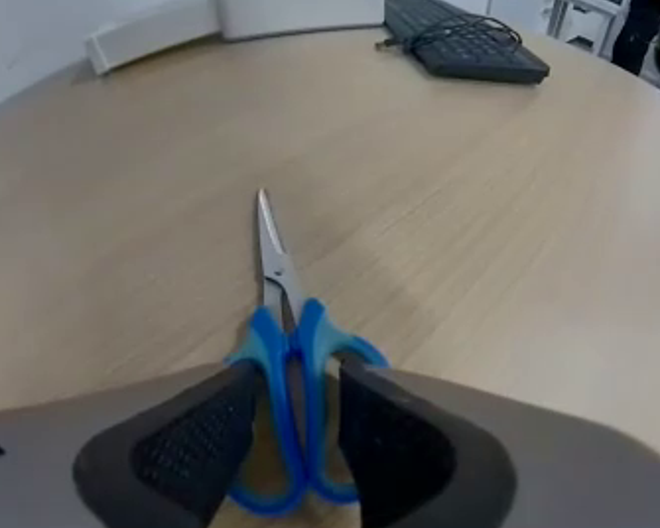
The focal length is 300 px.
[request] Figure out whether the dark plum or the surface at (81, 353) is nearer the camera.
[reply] Can't see any dark plum
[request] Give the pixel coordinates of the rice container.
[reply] Can't see any rice container
